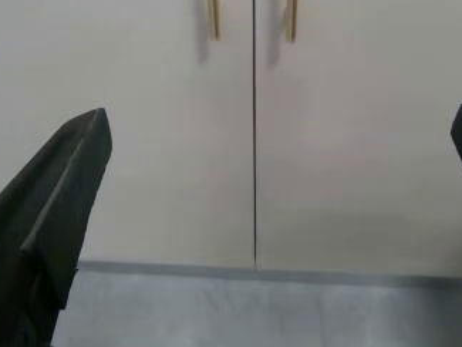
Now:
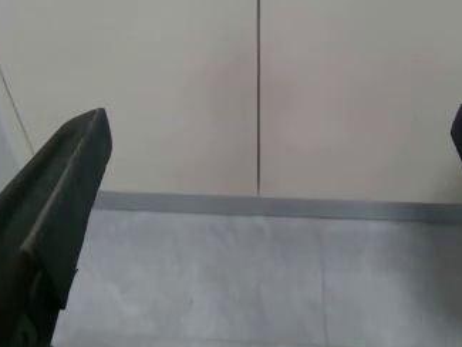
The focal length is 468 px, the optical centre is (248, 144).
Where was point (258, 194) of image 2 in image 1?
[254, 265]
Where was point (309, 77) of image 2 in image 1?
[309, 156]
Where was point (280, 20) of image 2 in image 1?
[278, 102]
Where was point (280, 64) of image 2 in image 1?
[278, 144]
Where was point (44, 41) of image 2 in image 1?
[20, 121]
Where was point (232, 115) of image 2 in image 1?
[226, 192]
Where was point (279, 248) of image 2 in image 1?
[277, 316]
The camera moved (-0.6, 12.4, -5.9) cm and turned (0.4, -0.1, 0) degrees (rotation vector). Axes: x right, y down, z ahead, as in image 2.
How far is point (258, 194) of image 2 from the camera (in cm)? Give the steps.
In image 1: (254, 265)
Lens distortion: small
With the camera's turn undone = (254, 265) rotated by (-0.4, 0.1, 0) degrees = (255, 268)
Parallax in y = 268 − 194 = 74 px
Pixels from centre = 268 − 144 = 124 px
Depth = (focal length × move down − pixels from centre × move ahead) / parallax = (468 × 12.4 − 124 × (-5.9)) / 74 = (5803.2 − (-731.6)) / 74 = 6534.8 / 74 = 88.3 cm
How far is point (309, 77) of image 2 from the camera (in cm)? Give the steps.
In image 1: (309, 156)
Lens distortion: small
With the camera's turn undone = (309, 156) rotated by (-0.4, 0.1, 0) degrees = (310, 159)
Parallax in y = 159 − 77 = 82 px
Pixels from centre = 159 − 144 = 15 px
Depth = (focal length × move down − pixels from centre × move ahead) / parallax = (468 × 12.4 − 15 × (-5.9)) / 82 = (5803.2 − (-88.5)) / 82 = 5891.7 / 82 = 71.8 cm
